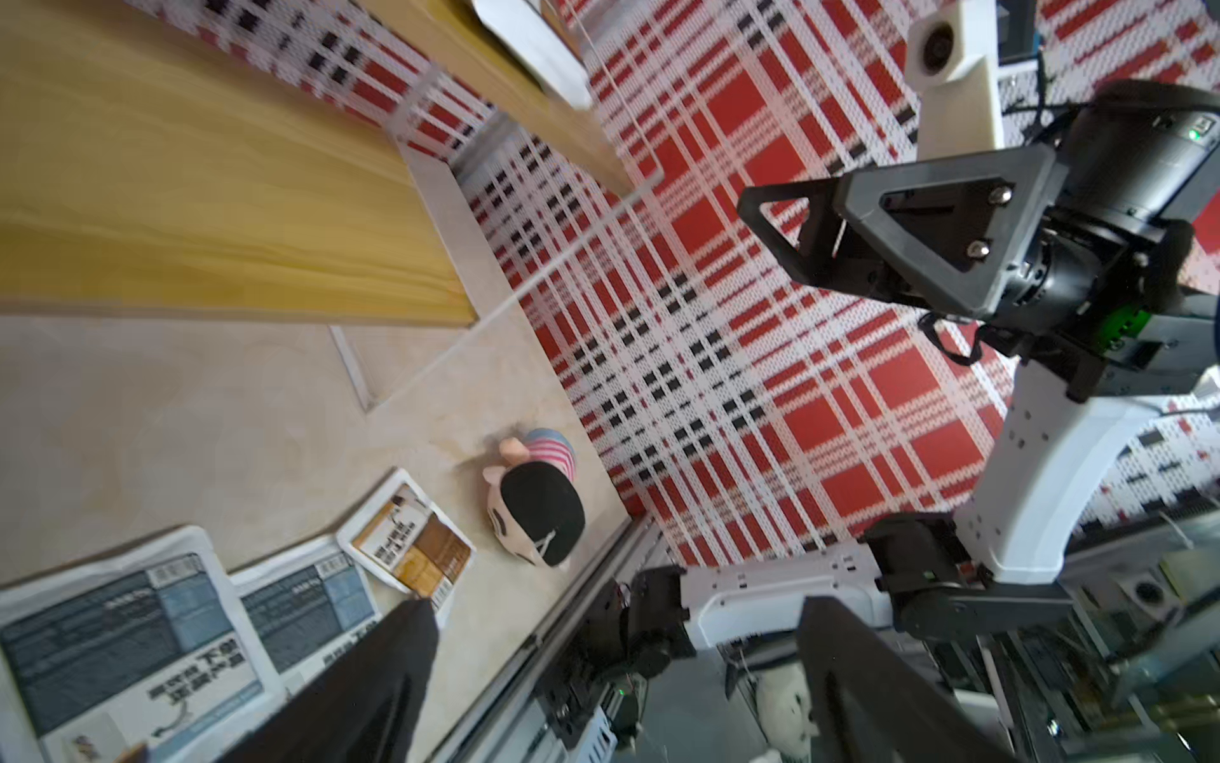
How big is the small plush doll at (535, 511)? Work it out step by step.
Physical span ≈ 14.7 cm
Edge pixels: (523, 437), (544, 564)
Apparent span = √((544 − 523)² + (564 − 437)²) = 129 px
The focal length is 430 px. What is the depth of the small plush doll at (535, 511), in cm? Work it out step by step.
Depth = focal length × physical span ÷ apparent span = 430 × 14.7 ÷ 129 = 49.0 cm
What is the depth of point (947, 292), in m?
0.188
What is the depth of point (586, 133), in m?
0.257
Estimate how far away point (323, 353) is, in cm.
42.8
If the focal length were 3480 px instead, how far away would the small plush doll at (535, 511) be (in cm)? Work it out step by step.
Depth = focal length × physical span ÷ apparent span = 3480 × 14.7 ÷ 129 = 396.6 cm
